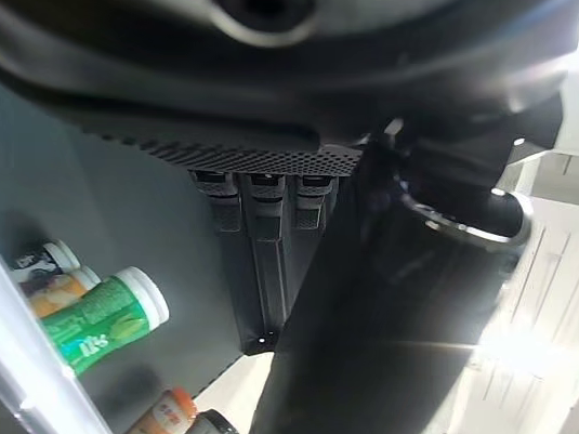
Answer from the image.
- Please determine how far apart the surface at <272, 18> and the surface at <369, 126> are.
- As the crow flies, the surface at <272, 18> to the surface at <369, 126> is 2.4 centimetres.
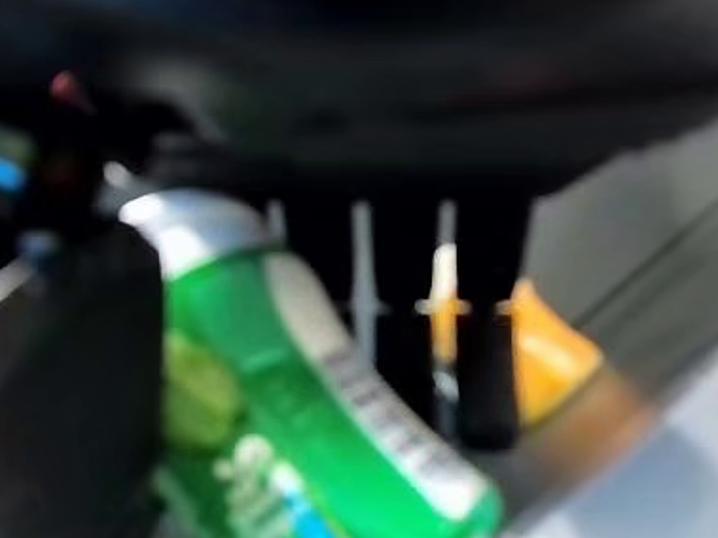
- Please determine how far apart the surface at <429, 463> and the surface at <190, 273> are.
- As the crow flies, the surface at <429, 463> to the surface at <190, 273> is 4.2 centimetres.
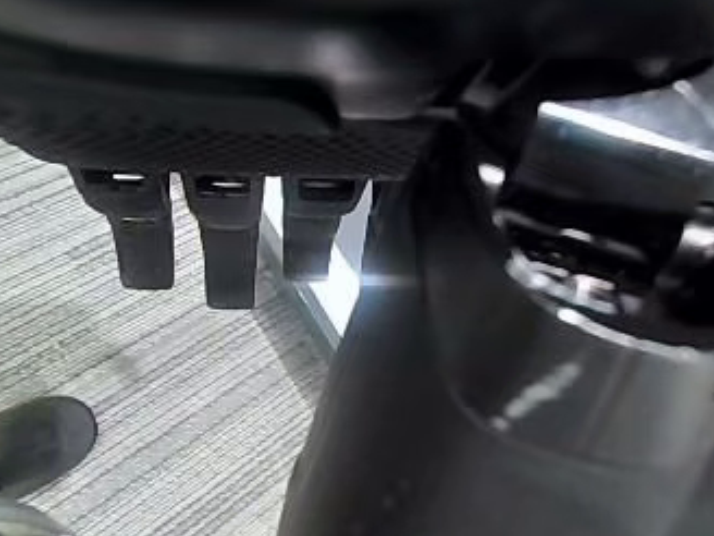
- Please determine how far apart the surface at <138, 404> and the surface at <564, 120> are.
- As the crow flies, the surface at <138, 404> to the surface at <564, 120> is 52.8 centimetres.
